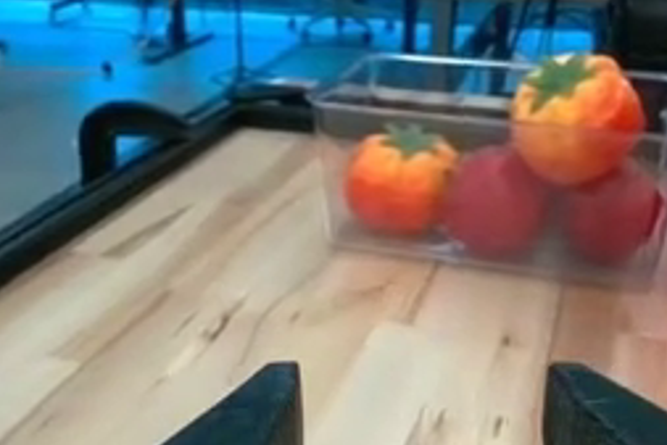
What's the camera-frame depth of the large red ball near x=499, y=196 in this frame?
Roughly 52 cm

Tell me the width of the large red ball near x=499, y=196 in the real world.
Roughly 6 cm

